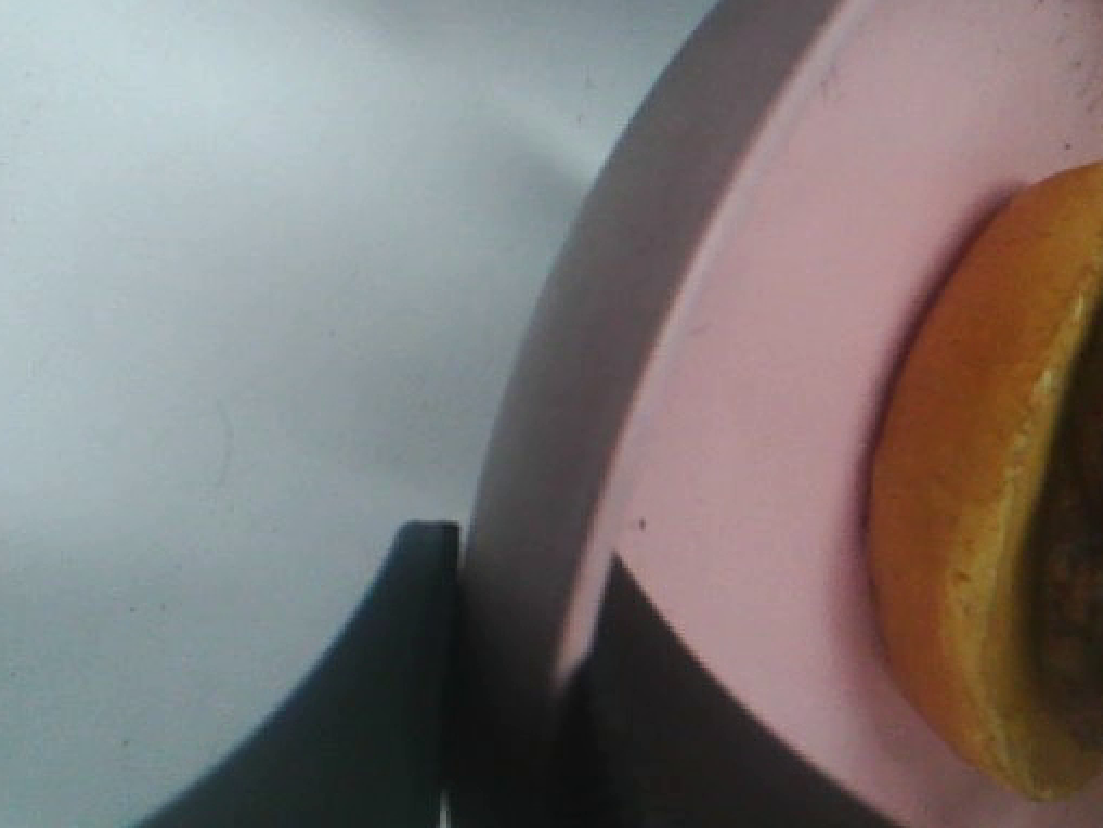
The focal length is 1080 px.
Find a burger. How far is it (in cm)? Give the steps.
Pixel: (1030, 447)
Edge pixels: (1027, 189), (1027, 794)
Size in pixels = 794 − 189 = 605 px
Physical size ≈ 8.6 cm
Depth = focal length × physical size ÷ size in pixels = 1080 × 8.6 ÷ 605 = 15.4 cm
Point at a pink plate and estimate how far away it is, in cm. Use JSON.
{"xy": [967, 29], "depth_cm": 14.6}
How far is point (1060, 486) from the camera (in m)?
0.15
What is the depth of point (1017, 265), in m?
0.16
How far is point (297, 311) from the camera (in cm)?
27.0
